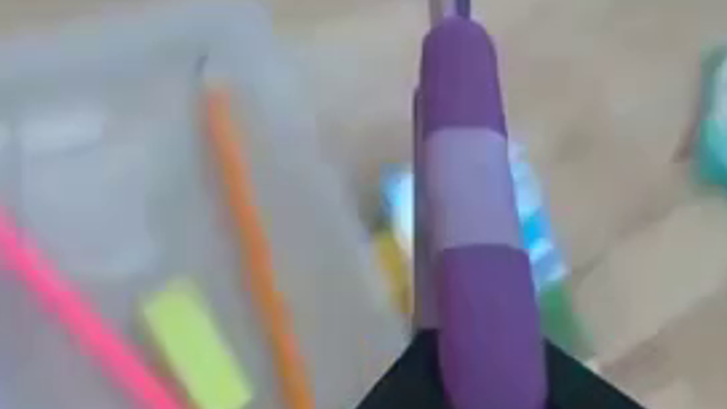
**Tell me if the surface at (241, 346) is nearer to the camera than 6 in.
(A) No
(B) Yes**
A

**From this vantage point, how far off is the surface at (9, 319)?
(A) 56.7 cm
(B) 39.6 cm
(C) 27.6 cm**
C

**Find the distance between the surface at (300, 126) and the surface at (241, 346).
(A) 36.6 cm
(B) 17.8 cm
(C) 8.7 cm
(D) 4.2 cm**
C

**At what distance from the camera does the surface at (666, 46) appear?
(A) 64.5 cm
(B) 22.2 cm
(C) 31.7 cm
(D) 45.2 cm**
D

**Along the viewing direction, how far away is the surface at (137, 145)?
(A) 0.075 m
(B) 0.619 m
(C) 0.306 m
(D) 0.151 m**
C

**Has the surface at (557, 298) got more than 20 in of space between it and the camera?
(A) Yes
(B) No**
B

